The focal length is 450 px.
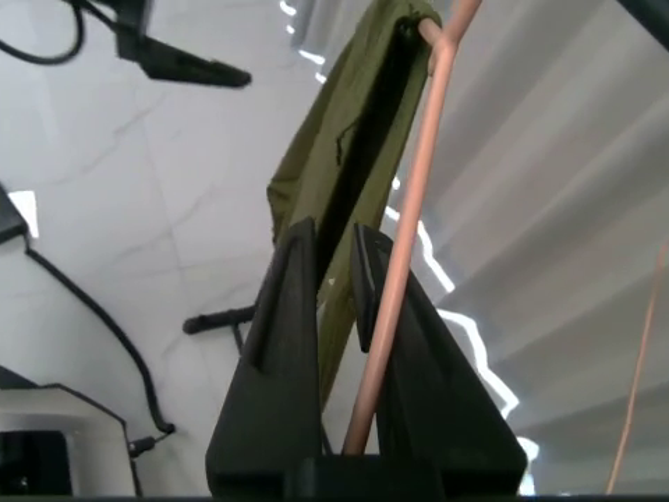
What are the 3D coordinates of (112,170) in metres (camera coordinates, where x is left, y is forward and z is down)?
(0.692, 1.345, -0.251)

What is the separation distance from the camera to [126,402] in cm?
103.1

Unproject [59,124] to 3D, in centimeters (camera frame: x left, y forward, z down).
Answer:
(88.4, 136.7, -40.6)

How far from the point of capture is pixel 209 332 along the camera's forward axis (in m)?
1.189

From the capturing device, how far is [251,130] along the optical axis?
63.68 inches

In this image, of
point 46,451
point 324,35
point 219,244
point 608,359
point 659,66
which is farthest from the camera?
point 324,35

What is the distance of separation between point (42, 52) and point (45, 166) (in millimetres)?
531

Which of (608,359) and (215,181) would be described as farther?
(215,181)

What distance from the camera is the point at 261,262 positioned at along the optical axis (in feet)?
4.441

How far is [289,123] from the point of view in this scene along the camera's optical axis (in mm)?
1695

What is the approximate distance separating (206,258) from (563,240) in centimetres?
94.7

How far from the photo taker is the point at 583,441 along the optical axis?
1147 millimetres

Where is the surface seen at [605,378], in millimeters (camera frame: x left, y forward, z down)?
(-631, 1099, 299)

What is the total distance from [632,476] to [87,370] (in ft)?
4.172

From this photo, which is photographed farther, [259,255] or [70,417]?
[259,255]

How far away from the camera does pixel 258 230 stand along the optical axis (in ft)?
4.620

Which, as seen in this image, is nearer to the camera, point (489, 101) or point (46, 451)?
point (46, 451)

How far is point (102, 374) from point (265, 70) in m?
1.316

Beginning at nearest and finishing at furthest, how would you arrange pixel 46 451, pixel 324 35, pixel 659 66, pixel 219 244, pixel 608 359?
1. pixel 46 451
2. pixel 659 66
3. pixel 608 359
4. pixel 219 244
5. pixel 324 35

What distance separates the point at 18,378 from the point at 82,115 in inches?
37.65

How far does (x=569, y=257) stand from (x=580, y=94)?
0.382m

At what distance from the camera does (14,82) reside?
4.558ft

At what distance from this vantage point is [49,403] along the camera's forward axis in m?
0.781
